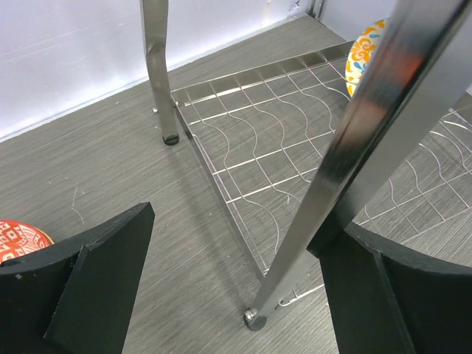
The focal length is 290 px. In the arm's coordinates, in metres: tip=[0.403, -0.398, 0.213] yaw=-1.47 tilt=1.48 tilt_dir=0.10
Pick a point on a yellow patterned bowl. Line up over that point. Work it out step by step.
Yellow patterned bowl: at (364, 46)
Going straight down, the gripper lands at: (226, 295)
Gap right in the picture ≈ 0.205 m
Gap up in the picture ≈ 0.351 m
Picture right, in the arm's axes = (cos(yaw), sin(yaw)) = (cos(-1.47), sin(-1.47)) = (0.101, -0.995)
Picture up, in the arm's axes = (-sin(yaw), cos(yaw)) = (0.995, 0.101)
Move = gap right * picture right + gap up * picture up = 0.205 * (0.101, -0.995) + 0.351 * (0.995, 0.101) = (0.370, -0.169) m
New position = tip + move = (0.403, -0.398) + (0.370, -0.169) = (0.773, -0.567) m
Length of the move = sqrt(0.370^2 + (-0.169)^2) = 0.407 m
Already lined up (within 0.02 m)? 0.407 >= 0.02, so no
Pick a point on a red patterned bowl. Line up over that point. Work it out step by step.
Red patterned bowl: at (20, 239)
Going straight down, the gripper lands at: (226, 295)
Gap right in the picture ≈ -0.200 m
Gap up in the picture ≈ 0.035 m
Picture right, in the arm's axes = (cos(yaw), sin(yaw)) = (cos(-1.47), sin(-1.47)) = (0.101, -0.995)
Picture up, in the arm's axes = (-sin(yaw), cos(yaw)) = (0.995, 0.101)
Move = gap right * picture right + gap up * picture up = -0.200 * (0.101, -0.995) + 0.035 * (0.995, 0.101) = (0.015, 0.203) m
New position = tip + move = (0.403, -0.398) + (0.015, 0.203) = (0.418, -0.195) m
Length of the move = sqrt(0.015^2 + 0.203^2) = 0.204 m
Already lined up (within 0.02 m)? 0.204 >= 0.02, so no
